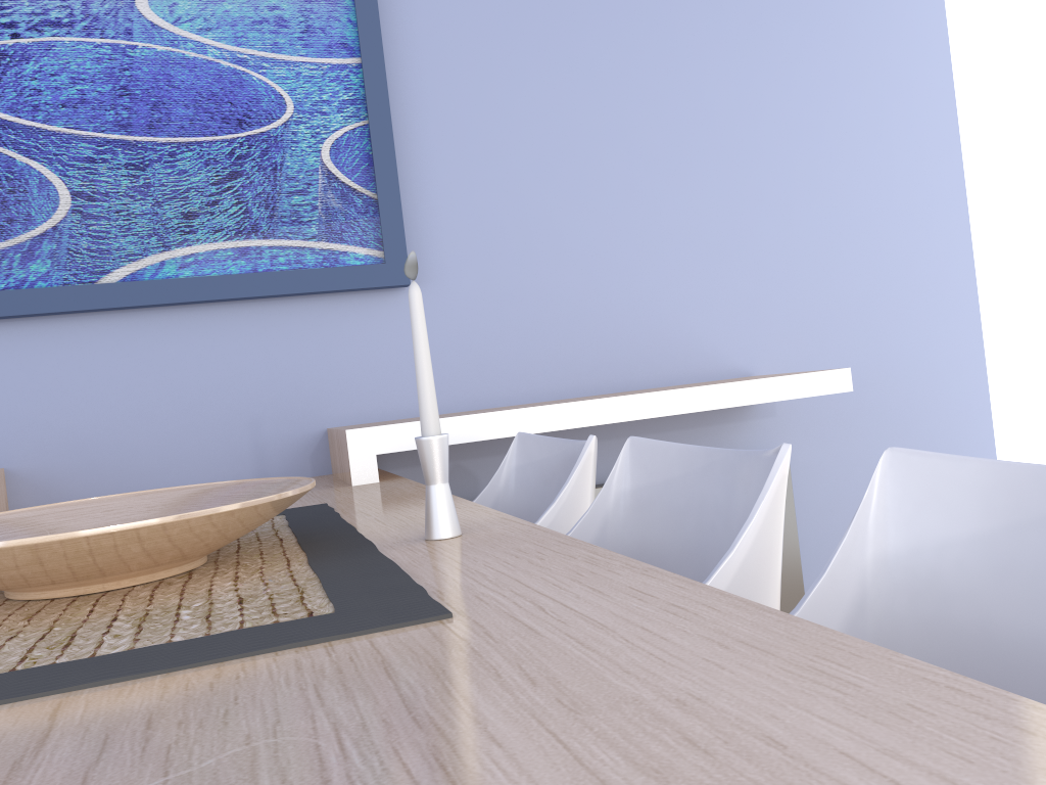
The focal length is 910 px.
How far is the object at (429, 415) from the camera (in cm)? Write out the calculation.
Edges: (414, 252), (444, 538)
Real size ≈ 34.7 cm
Size in the image = √((444 − 414)² + (538 − 252)²) = 288 px
Depth = focal length × real size ÷ size in the image = 910 × 34.7 ÷ 288 = 109.6 cm
